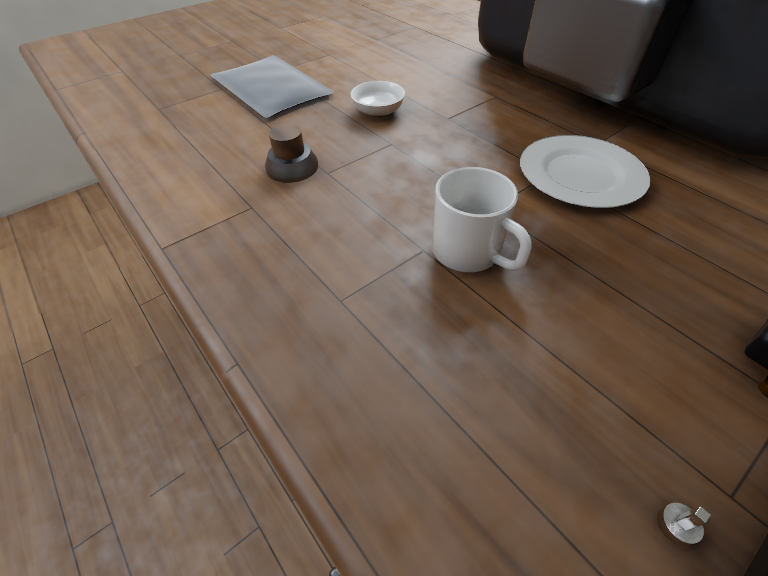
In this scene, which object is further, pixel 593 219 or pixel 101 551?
pixel 101 551

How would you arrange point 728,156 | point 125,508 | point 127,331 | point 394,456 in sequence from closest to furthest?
point 394,456
point 728,156
point 125,508
point 127,331

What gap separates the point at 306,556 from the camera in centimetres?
106.4

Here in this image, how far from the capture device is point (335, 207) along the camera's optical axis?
55.0cm

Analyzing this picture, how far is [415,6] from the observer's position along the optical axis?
106.0 cm

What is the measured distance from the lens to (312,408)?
370mm

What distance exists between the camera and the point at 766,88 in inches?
20.39

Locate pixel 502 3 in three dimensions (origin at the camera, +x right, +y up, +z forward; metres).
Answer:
(0.207, 0.498, 0.732)

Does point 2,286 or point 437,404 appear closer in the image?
point 437,404

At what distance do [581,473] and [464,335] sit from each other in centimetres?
15.2

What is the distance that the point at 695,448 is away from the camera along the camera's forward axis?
1.127ft

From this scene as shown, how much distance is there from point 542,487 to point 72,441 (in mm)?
1451

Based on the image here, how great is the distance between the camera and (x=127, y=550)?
1078 millimetres

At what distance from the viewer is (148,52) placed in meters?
0.89

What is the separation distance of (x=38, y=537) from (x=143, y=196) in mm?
1108

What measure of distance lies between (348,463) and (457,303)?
19.5cm

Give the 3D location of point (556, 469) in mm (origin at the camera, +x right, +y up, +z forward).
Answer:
(138, -145, 334)

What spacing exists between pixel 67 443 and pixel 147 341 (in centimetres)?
37.8

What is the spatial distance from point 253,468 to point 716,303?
3.834 ft

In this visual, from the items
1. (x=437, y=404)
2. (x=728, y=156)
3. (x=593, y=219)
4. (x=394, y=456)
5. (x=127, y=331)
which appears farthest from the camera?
(x=127, y=331)

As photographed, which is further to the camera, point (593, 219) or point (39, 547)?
point (39, 547)

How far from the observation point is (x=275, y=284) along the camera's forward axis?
0.47 m

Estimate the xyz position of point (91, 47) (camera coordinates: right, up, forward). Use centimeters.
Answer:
(-64.0, 52.6, 91.5)
